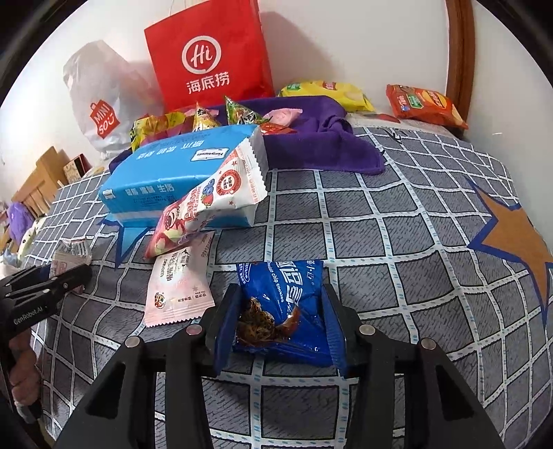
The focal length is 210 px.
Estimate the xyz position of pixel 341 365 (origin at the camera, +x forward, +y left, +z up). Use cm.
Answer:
(6.3, -2.2, -4.6)

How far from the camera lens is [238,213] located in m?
0.152

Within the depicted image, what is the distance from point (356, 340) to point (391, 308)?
0.180ft

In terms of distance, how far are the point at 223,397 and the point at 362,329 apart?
3.04 inches

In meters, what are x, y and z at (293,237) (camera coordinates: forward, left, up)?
(0.154, -0.009, -0.002)

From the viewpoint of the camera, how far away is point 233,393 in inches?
3.32

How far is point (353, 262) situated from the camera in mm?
134

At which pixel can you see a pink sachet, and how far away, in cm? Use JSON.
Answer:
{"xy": [178, 287], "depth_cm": 11.9}

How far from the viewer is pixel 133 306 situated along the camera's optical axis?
125 millimetres

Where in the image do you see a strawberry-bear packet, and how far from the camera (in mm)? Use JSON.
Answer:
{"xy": [207, 207], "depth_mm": 108}

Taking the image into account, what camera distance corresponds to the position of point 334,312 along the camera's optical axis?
8.7 centimetres

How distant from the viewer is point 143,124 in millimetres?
227

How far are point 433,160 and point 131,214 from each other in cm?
34.9

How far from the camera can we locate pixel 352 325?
0.254 ft

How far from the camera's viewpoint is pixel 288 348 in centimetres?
9.3

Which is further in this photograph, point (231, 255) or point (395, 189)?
point (395, 189)

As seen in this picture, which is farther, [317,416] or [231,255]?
[231,255]

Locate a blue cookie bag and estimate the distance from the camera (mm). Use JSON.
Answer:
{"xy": [282, 297], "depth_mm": 105}

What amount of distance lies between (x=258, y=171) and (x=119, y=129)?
476 mm

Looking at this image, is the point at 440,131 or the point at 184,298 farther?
the point at 440,131
